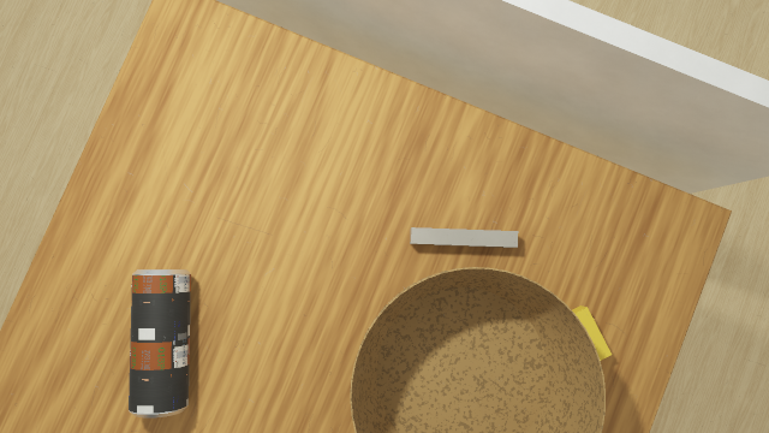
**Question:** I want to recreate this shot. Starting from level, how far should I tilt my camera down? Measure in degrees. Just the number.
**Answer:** 86

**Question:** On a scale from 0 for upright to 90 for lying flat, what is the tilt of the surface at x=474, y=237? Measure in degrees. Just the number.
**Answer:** 90

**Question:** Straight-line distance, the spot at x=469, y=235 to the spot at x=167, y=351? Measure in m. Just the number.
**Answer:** 0.303

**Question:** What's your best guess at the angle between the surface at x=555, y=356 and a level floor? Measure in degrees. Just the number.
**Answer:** 68

